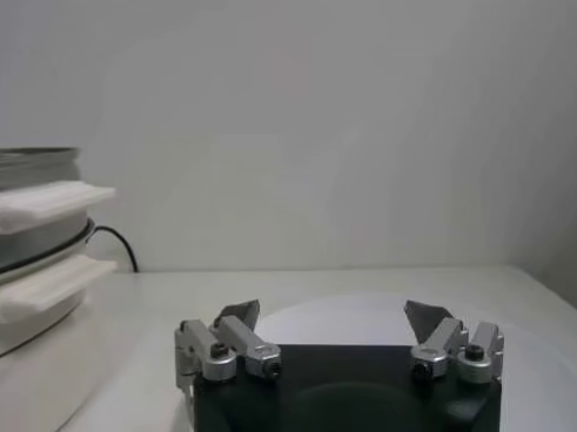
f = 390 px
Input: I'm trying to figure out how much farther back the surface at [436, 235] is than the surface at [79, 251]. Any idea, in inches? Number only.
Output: 10.7
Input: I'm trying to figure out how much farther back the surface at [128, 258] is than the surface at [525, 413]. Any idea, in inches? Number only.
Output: 14.7
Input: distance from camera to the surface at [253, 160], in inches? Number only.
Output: 23.9
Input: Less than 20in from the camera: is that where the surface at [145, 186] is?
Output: no
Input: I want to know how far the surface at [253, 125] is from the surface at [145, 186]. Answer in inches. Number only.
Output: 8.0
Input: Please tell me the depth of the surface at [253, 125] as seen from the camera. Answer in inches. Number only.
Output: 23.4
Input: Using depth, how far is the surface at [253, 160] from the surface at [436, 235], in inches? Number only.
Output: 12.5
